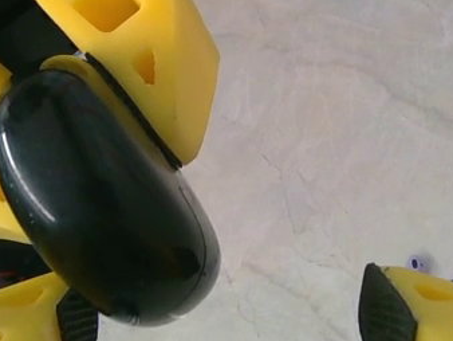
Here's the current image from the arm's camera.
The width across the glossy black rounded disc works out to 0.023 meters.
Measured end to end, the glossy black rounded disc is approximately 0.043 meters.
